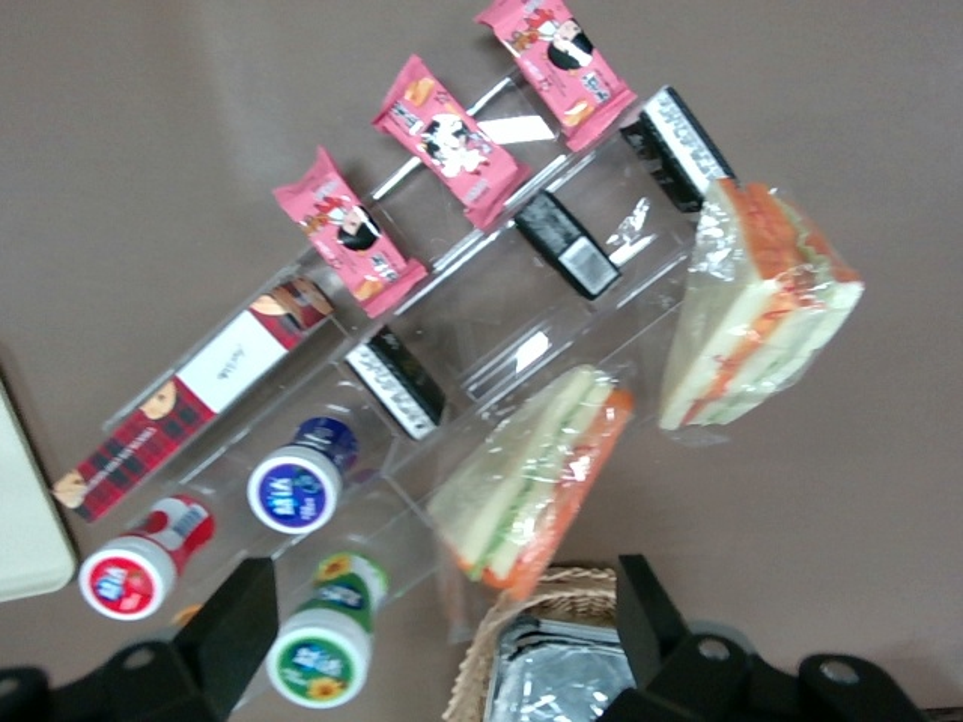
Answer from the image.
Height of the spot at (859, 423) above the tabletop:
0.0 centimetres
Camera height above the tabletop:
50.2 centimetres
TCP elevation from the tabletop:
36.4 centimetres
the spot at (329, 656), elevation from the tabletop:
22.9 centimetres
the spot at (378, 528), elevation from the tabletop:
1.9 centimetres
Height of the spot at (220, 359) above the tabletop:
11.0 centimetres
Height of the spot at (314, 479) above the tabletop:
16.7 centimetres
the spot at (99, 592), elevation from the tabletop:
16.9 centimetres
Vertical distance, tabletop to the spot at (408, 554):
1.8 centimetres
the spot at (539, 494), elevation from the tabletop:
21.8 centimetres
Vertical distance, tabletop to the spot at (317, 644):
22.8 centimetres
